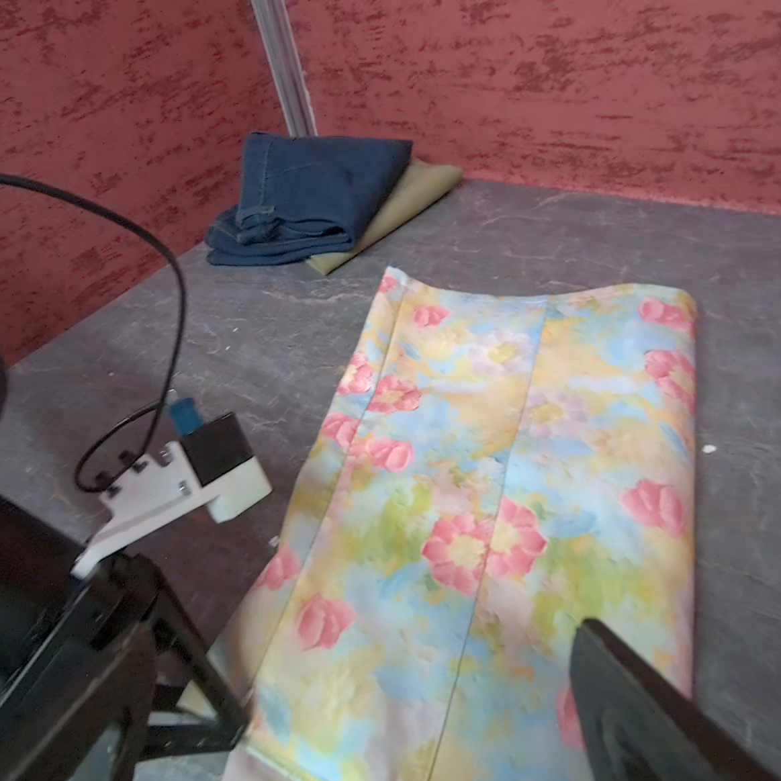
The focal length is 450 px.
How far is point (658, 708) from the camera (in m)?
0.070
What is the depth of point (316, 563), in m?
0.274
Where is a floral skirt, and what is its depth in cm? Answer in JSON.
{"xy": [487, 516], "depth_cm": 27.1}
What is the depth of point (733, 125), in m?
0.422
